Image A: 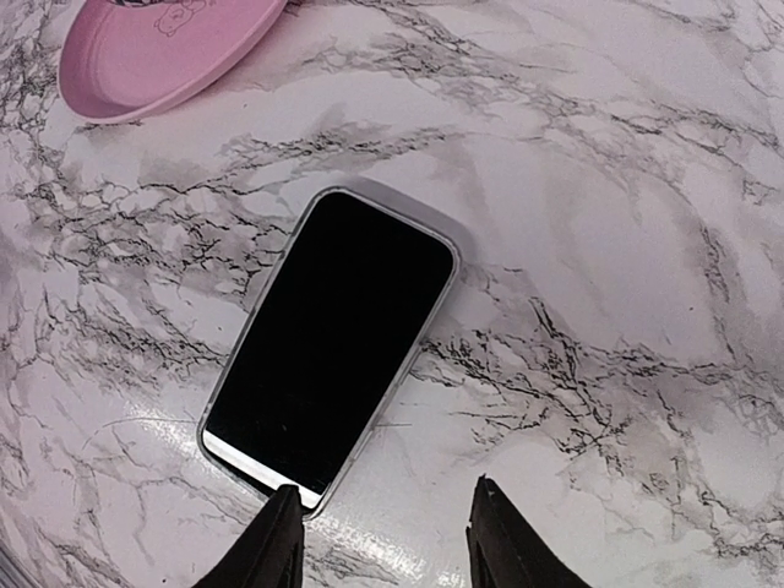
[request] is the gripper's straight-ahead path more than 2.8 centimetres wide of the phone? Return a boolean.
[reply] False
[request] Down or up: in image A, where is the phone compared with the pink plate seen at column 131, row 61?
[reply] Down.
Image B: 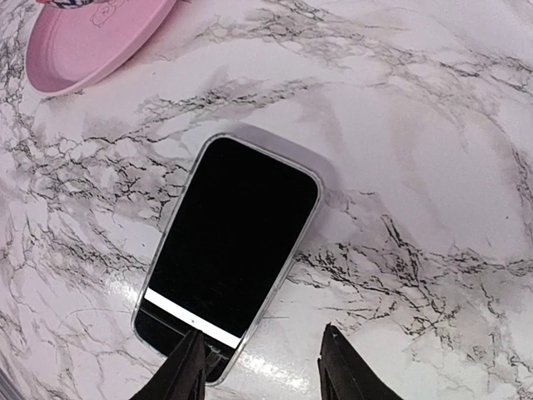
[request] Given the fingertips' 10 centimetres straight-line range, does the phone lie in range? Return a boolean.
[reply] True
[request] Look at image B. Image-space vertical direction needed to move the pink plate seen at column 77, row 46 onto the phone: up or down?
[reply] Down.
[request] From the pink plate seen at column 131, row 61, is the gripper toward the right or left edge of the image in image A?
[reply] Right.
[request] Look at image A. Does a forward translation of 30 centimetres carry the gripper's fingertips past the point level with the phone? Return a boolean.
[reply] True
